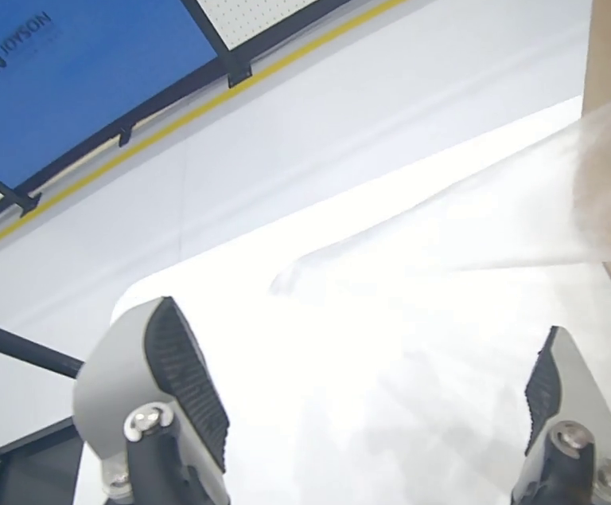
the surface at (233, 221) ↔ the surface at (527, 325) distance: 1.32 m
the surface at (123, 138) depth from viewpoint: 2.29 m
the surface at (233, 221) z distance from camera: 1.45 m
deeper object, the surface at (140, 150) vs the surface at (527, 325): the surface at (140, 150)
